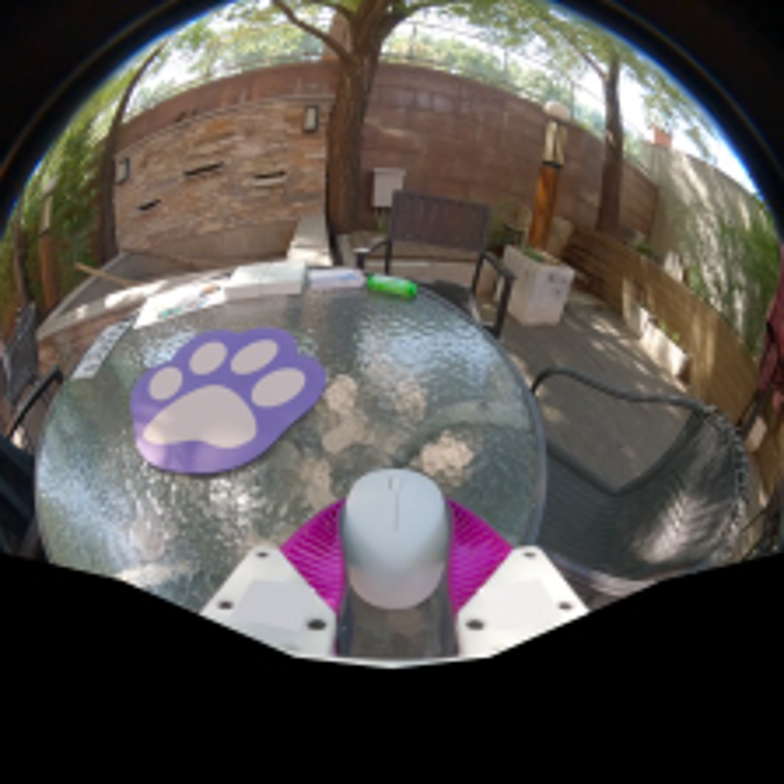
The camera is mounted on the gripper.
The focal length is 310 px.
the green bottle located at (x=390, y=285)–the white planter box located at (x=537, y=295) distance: 192.1 cm
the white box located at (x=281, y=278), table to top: 3.2 cm
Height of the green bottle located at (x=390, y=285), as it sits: 2.7 cm
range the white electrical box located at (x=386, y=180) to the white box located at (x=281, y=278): 290.2 cm
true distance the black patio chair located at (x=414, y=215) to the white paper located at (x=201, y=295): 116.2 cm
